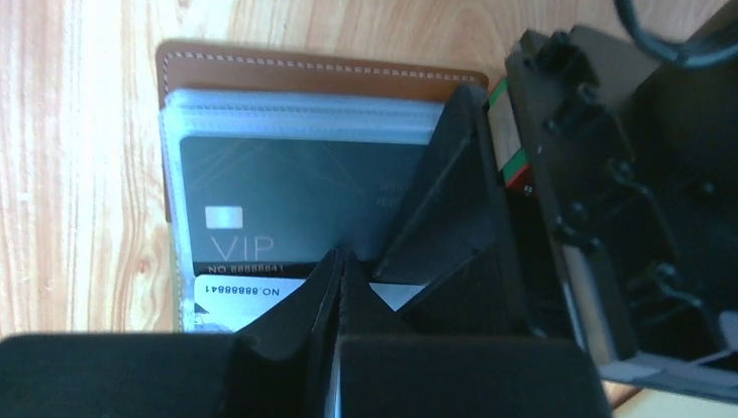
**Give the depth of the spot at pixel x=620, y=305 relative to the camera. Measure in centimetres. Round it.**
7 cm.

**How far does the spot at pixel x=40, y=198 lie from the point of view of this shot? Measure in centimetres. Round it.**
13 cm.

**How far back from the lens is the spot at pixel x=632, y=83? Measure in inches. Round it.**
4 in.

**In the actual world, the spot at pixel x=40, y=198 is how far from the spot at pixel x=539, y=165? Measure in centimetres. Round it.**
15 cm.

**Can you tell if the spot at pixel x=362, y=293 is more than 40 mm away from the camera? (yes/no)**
Yes.

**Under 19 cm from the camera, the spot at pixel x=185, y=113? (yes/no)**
Yes.

